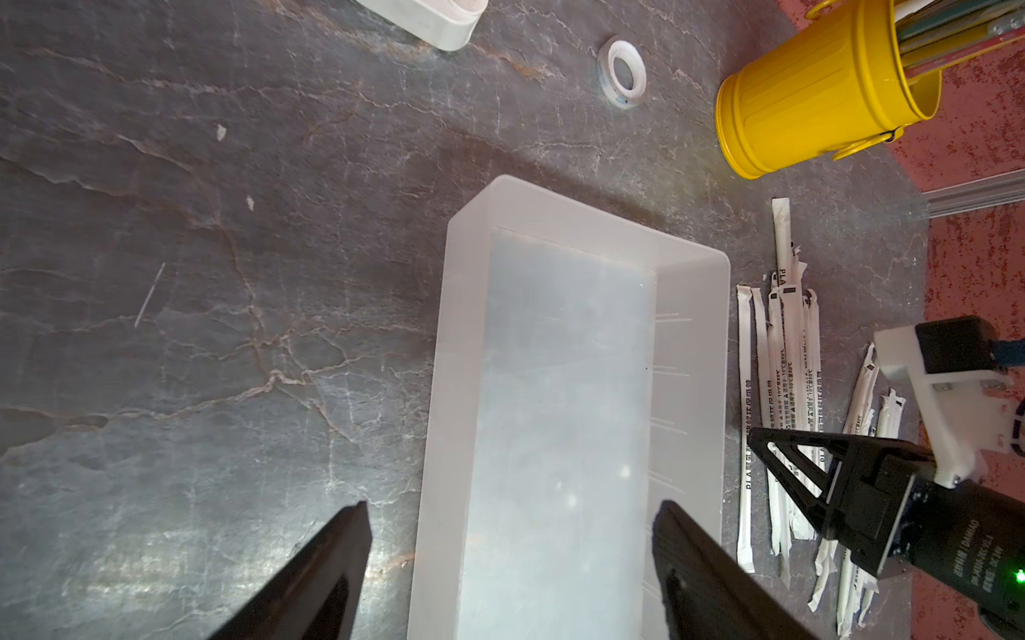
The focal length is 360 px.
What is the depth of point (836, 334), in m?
0.431
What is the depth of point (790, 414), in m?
0.364
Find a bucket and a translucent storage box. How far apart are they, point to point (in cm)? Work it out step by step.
Bucket: at (824, 96), depth ~ 26.3 cm
Translucent storage box: at (578, 394), depth ~ 23.6 cm
Offset across the image ~ 27.3 cm
Depth offset = 26.3 - 23.6 = 2.7 cm
Total distance = sqrt(offset across the image**2 + depth offset**2) = sqrt(27.3**2 + 2.7**2) = 27.4 cm
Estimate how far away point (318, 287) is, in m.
0.172
